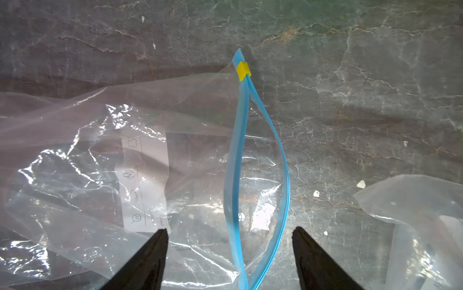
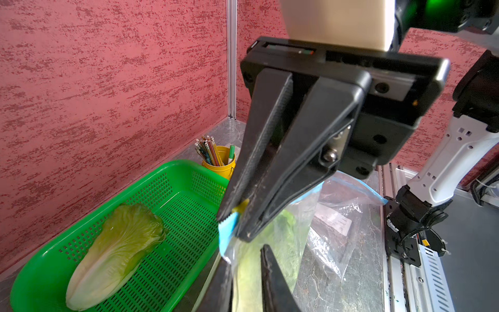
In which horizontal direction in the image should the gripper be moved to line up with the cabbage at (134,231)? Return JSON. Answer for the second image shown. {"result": "left"}
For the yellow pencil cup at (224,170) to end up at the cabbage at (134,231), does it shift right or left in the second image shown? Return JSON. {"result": "left"}
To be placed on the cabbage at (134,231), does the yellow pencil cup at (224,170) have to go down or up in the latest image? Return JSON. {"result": "down"}
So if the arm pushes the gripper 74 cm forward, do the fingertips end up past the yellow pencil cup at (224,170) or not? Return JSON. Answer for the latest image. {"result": true}
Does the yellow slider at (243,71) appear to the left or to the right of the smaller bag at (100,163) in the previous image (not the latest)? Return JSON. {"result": "right"}
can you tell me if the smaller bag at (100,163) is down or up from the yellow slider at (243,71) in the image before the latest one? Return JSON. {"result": "down"}
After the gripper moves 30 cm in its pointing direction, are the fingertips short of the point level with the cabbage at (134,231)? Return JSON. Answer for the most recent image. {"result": false}
